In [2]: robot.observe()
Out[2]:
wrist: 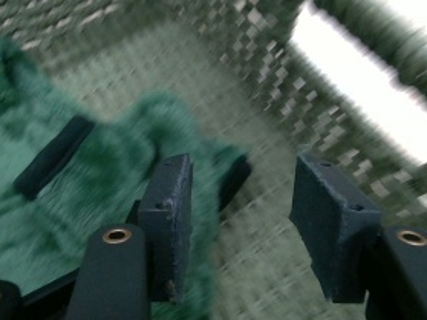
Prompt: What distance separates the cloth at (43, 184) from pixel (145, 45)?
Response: approximately 12.5 centimeters

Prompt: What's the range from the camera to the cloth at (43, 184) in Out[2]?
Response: approximately 18.2 centimeters

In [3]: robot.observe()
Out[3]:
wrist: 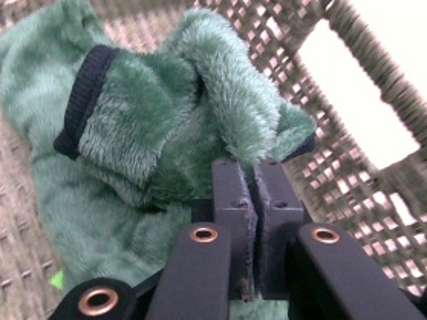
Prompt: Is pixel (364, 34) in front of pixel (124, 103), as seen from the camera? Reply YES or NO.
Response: NO

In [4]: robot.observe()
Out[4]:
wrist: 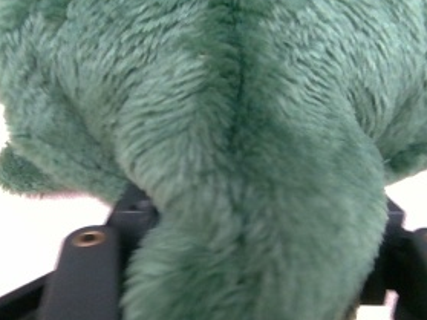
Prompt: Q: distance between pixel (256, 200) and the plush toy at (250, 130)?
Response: approximately 1.4 centimeters

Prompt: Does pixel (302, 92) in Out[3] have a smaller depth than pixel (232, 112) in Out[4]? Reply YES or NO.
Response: NO

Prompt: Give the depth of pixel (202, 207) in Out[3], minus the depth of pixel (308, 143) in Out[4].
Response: 2.7 centimeters

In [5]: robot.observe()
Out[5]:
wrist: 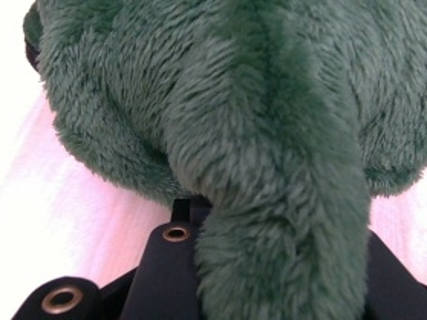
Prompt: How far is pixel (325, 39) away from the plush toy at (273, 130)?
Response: approximately 2.4 centimeters

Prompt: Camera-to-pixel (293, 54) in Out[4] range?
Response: approximately 6.9 centimeters

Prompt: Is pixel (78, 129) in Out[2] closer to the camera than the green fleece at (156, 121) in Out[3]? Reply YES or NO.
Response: NO

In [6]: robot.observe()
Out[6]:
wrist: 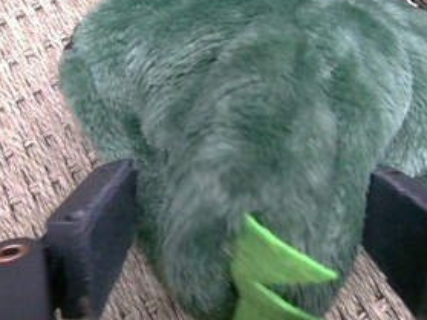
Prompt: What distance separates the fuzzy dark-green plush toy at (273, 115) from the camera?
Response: approximately 9.6 centimeters

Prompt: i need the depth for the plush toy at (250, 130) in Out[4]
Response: approximately 6.6 centimeters

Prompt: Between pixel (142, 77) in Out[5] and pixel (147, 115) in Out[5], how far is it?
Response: approximately 0.9 centimeters

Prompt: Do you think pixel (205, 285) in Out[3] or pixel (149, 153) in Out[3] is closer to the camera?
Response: pixel (205, 285) in Out[3]

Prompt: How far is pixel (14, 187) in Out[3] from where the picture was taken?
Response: approximately 19.8 centimeters

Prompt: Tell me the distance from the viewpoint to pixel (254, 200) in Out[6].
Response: approximately 8.9 centimeters

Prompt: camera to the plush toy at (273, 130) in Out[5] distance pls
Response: approximately 6.4 centimeters

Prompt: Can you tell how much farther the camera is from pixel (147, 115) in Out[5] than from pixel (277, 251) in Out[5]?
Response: approximately 2.0 centimeters

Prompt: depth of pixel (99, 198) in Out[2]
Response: approximately 18.2 centimeters

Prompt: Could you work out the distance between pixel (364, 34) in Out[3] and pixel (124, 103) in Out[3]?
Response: approximately 10.9 centimeters

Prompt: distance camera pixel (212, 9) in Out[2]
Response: approximately 21.0 centimeters

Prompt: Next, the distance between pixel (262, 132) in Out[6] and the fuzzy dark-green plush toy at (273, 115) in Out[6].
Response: approximately 0.6 centimeters

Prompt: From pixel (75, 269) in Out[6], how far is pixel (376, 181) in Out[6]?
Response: approximately 7.4 centimeters

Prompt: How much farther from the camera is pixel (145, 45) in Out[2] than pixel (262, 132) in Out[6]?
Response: 15.0 centimeters

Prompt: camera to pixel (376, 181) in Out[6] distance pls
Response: approximately 8.5 centimeters

